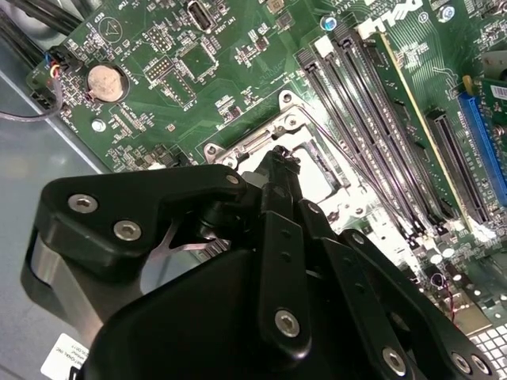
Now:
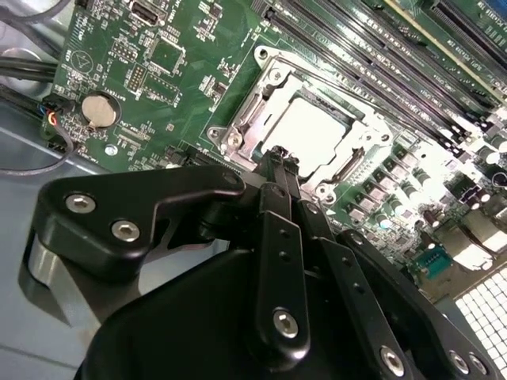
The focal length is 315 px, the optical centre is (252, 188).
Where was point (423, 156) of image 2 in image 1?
[383, 238]
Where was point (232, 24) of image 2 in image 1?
[271, 61]
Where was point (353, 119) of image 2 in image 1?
[340, 186]
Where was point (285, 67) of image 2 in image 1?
[302, 118]
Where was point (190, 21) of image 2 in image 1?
[235, 42]
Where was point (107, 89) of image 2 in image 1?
[123, 66]
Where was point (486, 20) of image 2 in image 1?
[466, 146]
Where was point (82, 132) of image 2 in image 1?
[75, 96]
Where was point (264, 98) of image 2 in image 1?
[273, 137]
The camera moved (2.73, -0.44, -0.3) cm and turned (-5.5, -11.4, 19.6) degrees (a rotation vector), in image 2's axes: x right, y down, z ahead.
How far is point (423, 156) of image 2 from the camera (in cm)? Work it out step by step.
In image 1: (383, 238)
Lens distortion: small
Corrected for the turn = (383, 238) rotated by (5.5, 11.4, -19.6) degrees = (468, 149)
Shift in x = 468 - 423 = 45 px
Pixels from centre = 468 - 252 = 216 px
Depth = (focal length * move right - pixels from centre * move ahead) / shift = (315 * 2.73 - 216 * (-0.3)) / 45 = (859.95 - (-64.8)) / 45 = 924.75 / 45 = 20.6 cm
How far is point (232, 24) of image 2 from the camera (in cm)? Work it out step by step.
In image 1: (271, 61)
Lens distortion: small
Corrected for the turn = (271, 61) rotated by (5.5, 11.4, -19.6) degrees = (284, 12)
Shift in x = 284 - 232 = 52 px
Pixels from centre = 284 - 252 = 32 px
Depth = (focal length * move right - pixels from centre * move ahead) / shift = (315 * 2.73 - 32 * (-0.3)) / 52 = (859.95 - (-9.6)) / 52 = 869.55 / 52 = 16.7 cm
